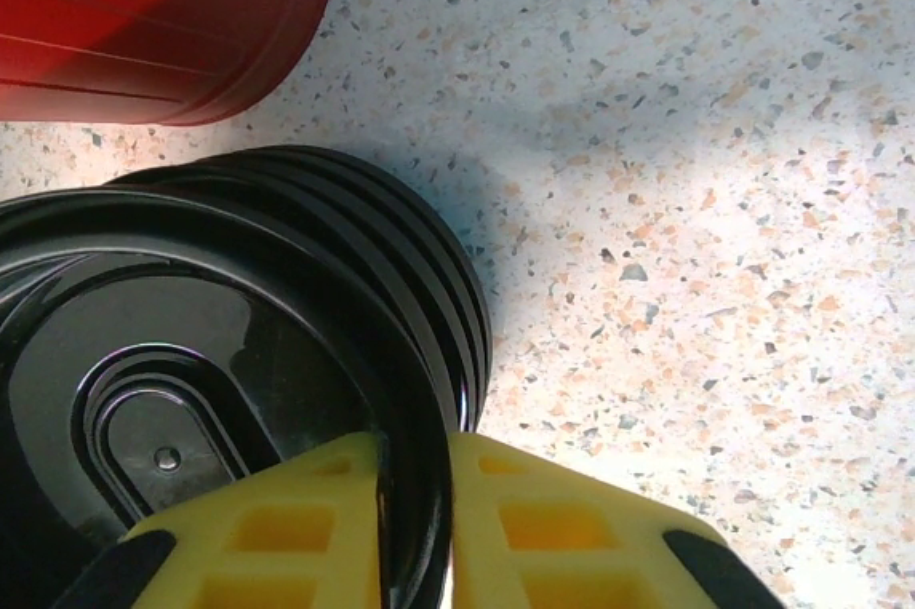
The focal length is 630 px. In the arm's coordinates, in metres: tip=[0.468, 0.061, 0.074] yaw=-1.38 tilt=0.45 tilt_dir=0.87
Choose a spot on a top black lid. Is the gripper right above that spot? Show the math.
Top black lid: pixel (179, 370)
Where the gripper would land: (414, 464)
Error right in the picture ≈ -0.040 m
Error up in the picture ≈ 0.011 m
Picture right, in the arm's axes = (cos(yaw), sin(yaw)) = (cos(-1.38), sin(-1.38)) = (0.190, -0.982)
Picture up, in the arm's axes = (-sin(yaw), cos(yaw)) = (0.982, 0.190)
Move = error right × picture right + error up × picture up = -0.040 × (0.190, -0.982) + 0.011 × (0.982, 0.190) = (0.003, 0.041) m
Target = tip + move = (0.468, 0.061) + (0.003, 0.041) = (0.471, 0.102) m
Length of the move = √(0.003² + 0.041²) = 0.041 m
Lined up (within 0.02 m)? 0.041 ≥ 0.02, so no
